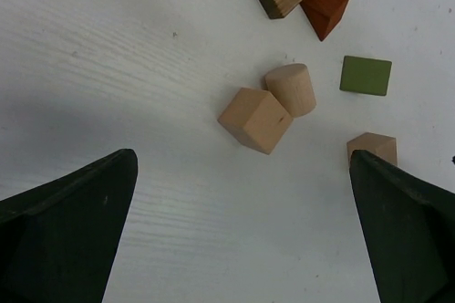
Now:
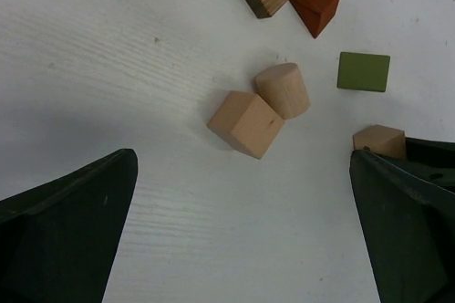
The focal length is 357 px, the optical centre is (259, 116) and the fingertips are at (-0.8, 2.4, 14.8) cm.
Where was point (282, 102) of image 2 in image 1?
[290, 101]
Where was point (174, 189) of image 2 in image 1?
[184, 181]
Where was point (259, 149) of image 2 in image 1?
[269, 144]
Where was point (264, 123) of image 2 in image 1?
[274, 120]
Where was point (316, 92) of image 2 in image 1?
[321, 93]
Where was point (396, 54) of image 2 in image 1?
[396, 60]
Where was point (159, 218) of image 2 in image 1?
[167, 209]
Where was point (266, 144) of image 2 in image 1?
[275, 140]
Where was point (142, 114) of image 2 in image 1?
[156, 107]
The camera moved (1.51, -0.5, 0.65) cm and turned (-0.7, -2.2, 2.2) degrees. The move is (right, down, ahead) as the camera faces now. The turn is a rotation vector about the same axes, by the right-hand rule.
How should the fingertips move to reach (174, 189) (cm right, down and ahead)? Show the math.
Match in image 1: (184, 181)
Lens distortion: small
With the camera's turn undone = (184, 181) rotated by (0.7, 2.2, -2.2) degrees = (201, 179)
Parallax in x = 201 − 174 = 27 px
Pixels from centre = 201 − 259 = -58 px
Depth = (focal length × move right − pixels from centre × move ahead) ÷ parallax = (357 × 1.51 − (-58) × 0.65) ÷ 27 = (539.07 − (-37.7)) ÷ 27 = 576.77 ÷ 27 = 21.4 cm
Right of the camera = (x − centre x) × depth ÷ focal length = (174 − 259) × 21.4 ÷ 357 = -5.1 cm
Down from the camera = (y − centre y) × depth ÷ focal length = (189 − 116) × 21.4 ÷ 357 = 4.4 cm
Offset = (right, down, depth) − fingertips = (-5.1, 4.4, 21.4) − (-0.8, 2.4, 14.8) = (-4.3, 2.0, 6.6) cm
Would the fingertips close on that exact spot? no
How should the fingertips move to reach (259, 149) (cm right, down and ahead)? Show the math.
Match in image 1: (269, 144)
Lens distortion: small
With the camera's turn undone = (269, 144) rotated by (0.7, 2.2, -2.2) degrees = (284, 139)
Parallax in x = 284 − 259 = 25 px
Pixels from centre = 284 − 259 = 25 px
Depth = (focal length × move right − pixels from centre × move ahead) ÷ parallax = (357 × 1.51 − 25 × 0.65) ÷ 25 = (539.07 − 16.25) ÷ 25 = 522.82 ÷ 25 = 20.9 cm
Right of the camera = (x − centre x) × depth ÷ focal length = (259 − 259) × 20.9 ÷ 357 = 0.0 cm
Down from the camera = (y − centre y) × depth ÷ focal length = (149 − 116) × 20.9 ÷ 357 = 1.9 cm
Offset = (right, down, depth) − fingertips = (0.0, 1.9, 20.9) − (-0.8, 2.4, 14.8) = (0.8, -0.5, 6.1) cm
Would the fingertips close on that exact spot? no
